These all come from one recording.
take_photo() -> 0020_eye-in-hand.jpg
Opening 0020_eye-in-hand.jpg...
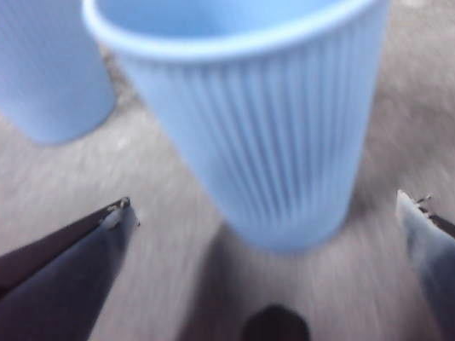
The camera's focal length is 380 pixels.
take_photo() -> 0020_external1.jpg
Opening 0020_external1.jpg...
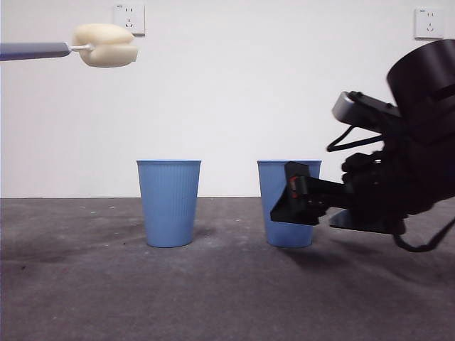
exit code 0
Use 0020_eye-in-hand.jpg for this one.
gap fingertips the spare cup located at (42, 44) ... 13.4 cm
